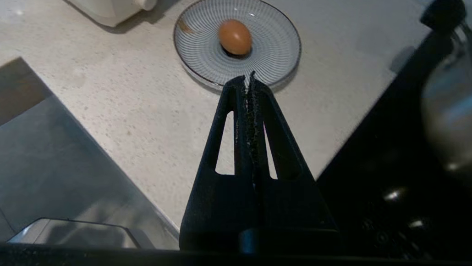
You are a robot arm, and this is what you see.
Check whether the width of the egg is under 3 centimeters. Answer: No
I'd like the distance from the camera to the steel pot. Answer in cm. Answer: 28.2 centimeters
